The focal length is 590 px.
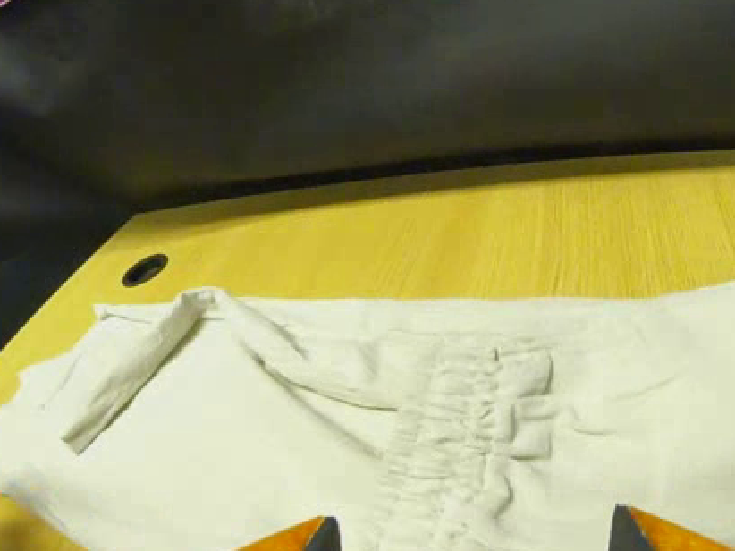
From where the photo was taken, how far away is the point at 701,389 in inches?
8.33

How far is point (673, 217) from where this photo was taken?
14.51 inches

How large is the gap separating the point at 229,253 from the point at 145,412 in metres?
0.215

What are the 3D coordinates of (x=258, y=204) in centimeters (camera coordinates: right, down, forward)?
(-11.8, -8.5, 60.1)

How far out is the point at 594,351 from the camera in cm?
25.0

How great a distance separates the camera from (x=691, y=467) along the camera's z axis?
0.623 feet

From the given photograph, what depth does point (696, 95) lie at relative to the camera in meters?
0.369

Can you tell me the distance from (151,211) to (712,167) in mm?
627

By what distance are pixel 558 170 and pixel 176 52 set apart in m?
0.359

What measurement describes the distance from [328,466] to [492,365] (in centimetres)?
9.9

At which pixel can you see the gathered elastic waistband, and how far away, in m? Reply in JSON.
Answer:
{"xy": [460, 446], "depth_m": 0.217}

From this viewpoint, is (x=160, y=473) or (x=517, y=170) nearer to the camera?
(x=160, y=473)

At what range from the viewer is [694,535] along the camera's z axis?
0.108 meters

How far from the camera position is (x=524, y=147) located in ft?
1.517

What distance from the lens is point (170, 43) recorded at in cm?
44.7

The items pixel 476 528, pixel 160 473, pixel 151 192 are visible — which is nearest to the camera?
pixel 476 528

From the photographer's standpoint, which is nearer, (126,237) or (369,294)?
(369,294)

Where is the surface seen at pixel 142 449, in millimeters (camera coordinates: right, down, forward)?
(-144, 120, 324)
